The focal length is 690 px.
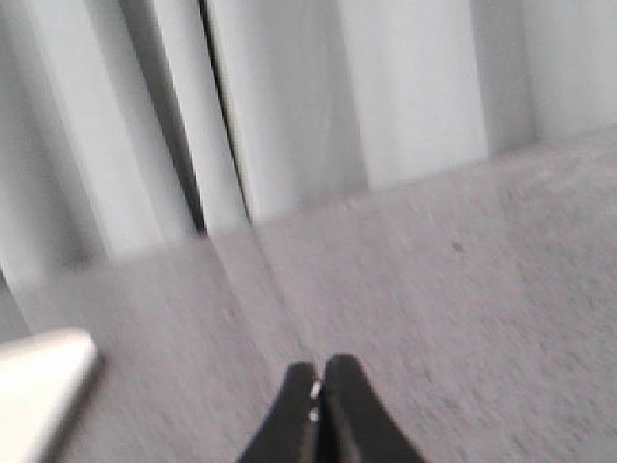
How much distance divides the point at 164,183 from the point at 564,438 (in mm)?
455

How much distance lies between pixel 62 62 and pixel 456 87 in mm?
352

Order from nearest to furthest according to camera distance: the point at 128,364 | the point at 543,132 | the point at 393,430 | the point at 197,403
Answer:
the point at 393,430 < the point at 197,403 < the point at 128,364 < the point at 543,132

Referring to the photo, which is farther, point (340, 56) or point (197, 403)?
point (340, 56)

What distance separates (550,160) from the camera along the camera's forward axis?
587 mm

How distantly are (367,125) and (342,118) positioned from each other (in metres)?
0.027

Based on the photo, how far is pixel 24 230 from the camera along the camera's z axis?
0.652 m

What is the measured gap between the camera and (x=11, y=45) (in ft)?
2.086

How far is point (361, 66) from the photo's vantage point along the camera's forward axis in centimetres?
65.5

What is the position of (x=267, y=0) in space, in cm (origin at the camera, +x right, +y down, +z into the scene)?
(-3.6, -20.3, 60.5)

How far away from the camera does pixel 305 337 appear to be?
0.401m

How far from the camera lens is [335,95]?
65.7 centimetres

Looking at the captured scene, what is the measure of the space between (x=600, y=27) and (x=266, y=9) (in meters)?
0.304

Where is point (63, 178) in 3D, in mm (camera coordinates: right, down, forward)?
(-236, -51, 671)

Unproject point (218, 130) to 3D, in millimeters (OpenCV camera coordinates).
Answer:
(-82, -92, 628)

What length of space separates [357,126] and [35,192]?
1.030 feet

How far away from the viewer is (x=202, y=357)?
41.4cm

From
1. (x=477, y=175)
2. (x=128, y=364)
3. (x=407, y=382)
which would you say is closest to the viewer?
(x=407, y=382)

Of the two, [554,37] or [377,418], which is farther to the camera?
[554,37]

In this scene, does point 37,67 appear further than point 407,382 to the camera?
Yes

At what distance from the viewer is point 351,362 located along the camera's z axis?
0.112 metres

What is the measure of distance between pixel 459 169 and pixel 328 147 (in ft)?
0.415

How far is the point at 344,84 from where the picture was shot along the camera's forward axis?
0.661 meters
